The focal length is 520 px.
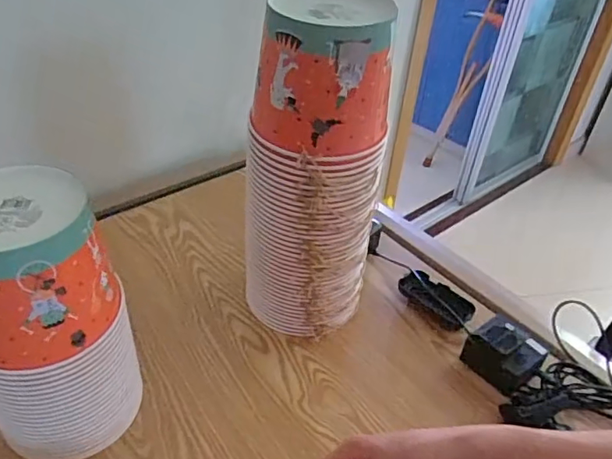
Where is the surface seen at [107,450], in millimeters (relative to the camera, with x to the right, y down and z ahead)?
(-223, 249, 578)

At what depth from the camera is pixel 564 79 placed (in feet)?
7.85

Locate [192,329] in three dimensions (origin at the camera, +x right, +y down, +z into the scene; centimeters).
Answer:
(-15.8, 13.9, 72.4)

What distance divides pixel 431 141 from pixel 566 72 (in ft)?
2.04

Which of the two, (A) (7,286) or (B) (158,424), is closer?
(A) (7,286)

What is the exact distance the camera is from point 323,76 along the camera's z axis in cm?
50.3

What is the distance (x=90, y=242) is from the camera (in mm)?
461

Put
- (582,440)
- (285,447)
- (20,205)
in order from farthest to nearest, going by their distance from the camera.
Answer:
(285,447) → (20,205) → (582,440)

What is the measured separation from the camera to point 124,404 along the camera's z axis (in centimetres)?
58.8

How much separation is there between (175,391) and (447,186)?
2.20m

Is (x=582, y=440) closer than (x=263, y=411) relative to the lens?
Yes

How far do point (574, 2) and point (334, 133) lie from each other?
6.781 feet

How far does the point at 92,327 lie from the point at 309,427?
28.7cm

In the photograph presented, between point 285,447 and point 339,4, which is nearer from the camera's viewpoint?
point 339,4

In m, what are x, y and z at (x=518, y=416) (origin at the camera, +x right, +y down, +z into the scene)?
(0.253, 0.224, 0.657)

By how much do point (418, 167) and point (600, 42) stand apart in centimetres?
95.6

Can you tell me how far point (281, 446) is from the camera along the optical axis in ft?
1.99

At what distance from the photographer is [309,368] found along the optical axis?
695 mm

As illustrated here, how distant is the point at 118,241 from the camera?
832mm

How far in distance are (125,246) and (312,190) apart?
15.69 inches

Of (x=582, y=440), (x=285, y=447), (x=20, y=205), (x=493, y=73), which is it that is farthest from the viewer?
(x=493, y=73)

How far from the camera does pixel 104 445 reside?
57.8 centimetres

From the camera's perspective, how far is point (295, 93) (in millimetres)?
517
